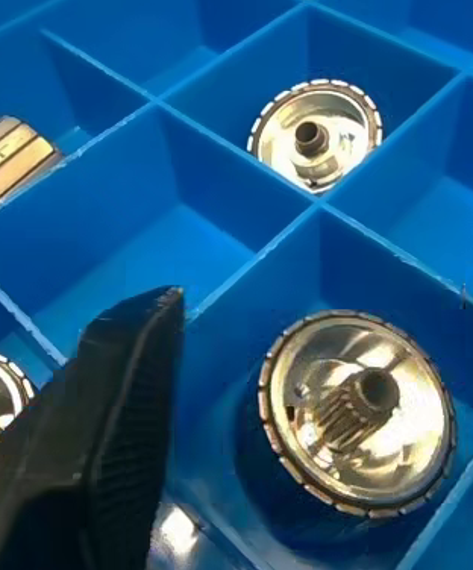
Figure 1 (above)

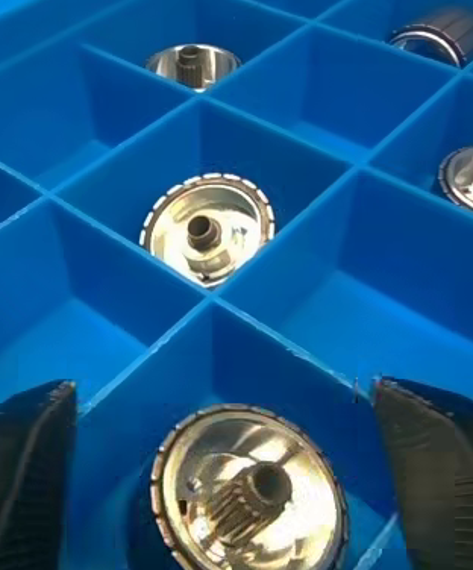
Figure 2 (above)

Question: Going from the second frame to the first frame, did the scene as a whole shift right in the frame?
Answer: Yes

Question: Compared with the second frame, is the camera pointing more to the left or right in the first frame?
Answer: Left

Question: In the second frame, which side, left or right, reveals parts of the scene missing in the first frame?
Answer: Right

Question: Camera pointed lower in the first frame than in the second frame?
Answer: Yes

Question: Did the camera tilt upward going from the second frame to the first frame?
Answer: No

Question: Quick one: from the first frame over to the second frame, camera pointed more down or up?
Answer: Up

